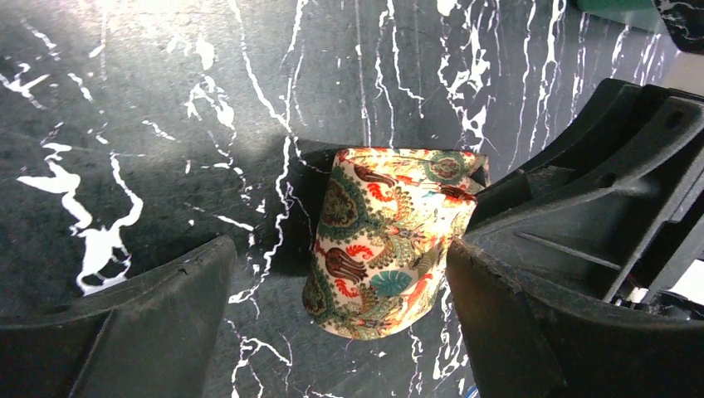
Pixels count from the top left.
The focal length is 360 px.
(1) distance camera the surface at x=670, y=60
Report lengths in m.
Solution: That's 0.49 metres.
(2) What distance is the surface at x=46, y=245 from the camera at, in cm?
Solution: It's about 11 centimetres away.
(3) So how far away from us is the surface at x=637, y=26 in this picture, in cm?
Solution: Maybe 36 centimetres.
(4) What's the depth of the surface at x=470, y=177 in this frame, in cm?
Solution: Its depth is about 23 centimetres.
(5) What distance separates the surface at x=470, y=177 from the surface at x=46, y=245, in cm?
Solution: Best guess: 21 centimetres.
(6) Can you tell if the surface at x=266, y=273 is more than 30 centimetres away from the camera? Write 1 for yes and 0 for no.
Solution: 0
